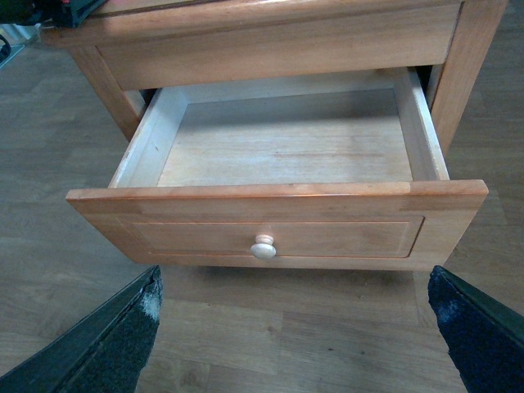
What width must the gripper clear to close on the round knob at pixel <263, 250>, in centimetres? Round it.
around 2 centimetres
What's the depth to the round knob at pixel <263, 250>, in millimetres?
around 316 millimetres
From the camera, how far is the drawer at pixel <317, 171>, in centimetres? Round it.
around 42 centimetres
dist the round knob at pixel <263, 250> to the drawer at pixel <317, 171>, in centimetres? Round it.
around 15 centimetres
